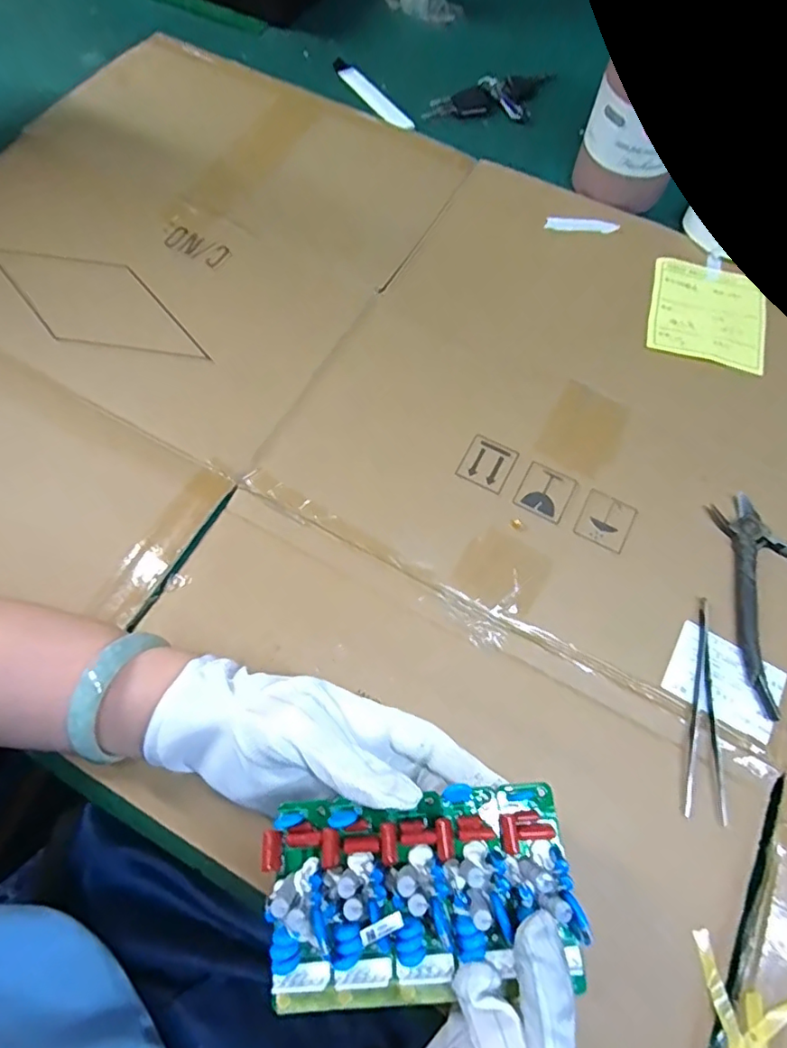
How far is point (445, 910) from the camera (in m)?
0.216
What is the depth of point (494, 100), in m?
0.577
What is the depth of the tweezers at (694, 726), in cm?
34.8
